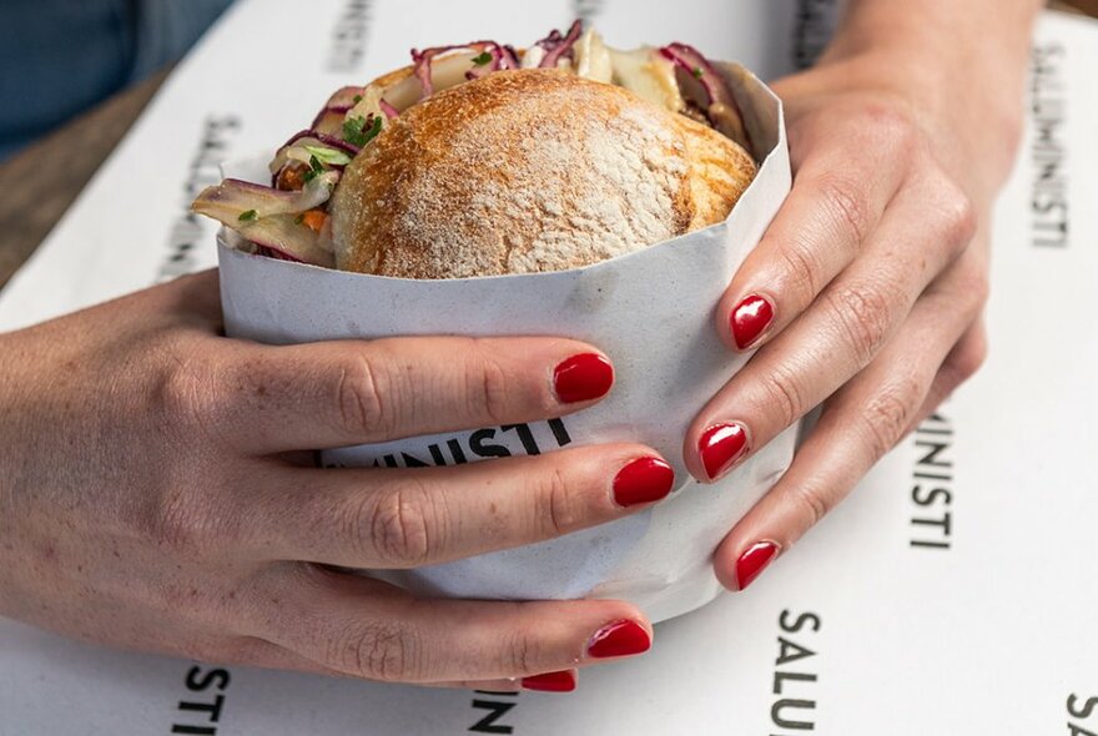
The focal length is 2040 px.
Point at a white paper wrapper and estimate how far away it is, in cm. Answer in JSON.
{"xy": [638, 404], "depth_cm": 40.5}
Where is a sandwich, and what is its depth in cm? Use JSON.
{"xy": [502, 161], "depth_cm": 40.3}
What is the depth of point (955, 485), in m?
0.494
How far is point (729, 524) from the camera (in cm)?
43.9
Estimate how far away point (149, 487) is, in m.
0.424
